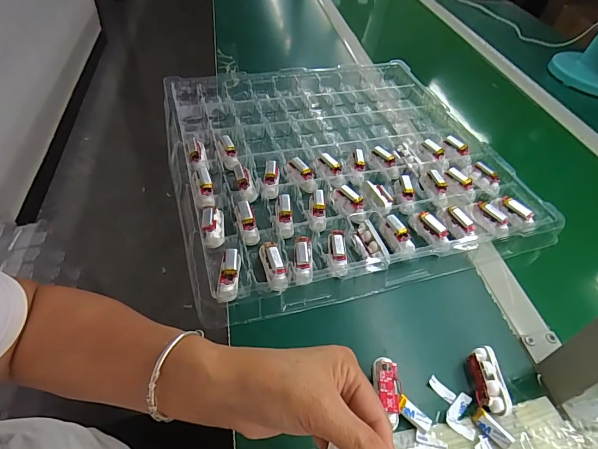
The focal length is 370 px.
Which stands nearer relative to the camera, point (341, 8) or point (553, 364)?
point (553, 364)

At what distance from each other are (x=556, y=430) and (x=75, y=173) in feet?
5.731

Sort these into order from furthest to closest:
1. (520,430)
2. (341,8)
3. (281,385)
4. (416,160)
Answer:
(341,8) → (416,160) → (520,430) → (281,385)

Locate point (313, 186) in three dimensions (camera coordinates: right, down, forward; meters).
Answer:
(0.020, -0.052, 0.509)

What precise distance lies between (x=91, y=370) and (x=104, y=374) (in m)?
0.012

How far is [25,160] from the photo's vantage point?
61.77 inches

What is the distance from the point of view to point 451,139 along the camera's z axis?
586mm

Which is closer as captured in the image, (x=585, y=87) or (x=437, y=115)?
(x=437, y=115)

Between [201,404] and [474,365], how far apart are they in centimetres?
25.8

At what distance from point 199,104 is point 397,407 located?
0.529 meters

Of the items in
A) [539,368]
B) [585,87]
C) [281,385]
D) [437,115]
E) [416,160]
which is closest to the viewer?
[281,385]

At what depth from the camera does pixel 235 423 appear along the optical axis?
24.2 cm

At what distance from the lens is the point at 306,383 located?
221 mm

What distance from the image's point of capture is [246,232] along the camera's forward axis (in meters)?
0.437

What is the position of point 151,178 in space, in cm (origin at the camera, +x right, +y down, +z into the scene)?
(-63.6, -19.8, 159.8)

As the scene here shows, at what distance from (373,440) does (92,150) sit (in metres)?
1.793

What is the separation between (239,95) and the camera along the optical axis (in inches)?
25.74

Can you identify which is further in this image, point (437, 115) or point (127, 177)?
point (127, 177)

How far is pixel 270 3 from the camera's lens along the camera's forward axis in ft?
3.418

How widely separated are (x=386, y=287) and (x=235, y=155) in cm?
28.0

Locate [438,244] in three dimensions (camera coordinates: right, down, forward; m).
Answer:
(0.167, 0.024, 0.446)

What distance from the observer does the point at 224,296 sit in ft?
1.284

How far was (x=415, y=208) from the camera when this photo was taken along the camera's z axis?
1.612 ft
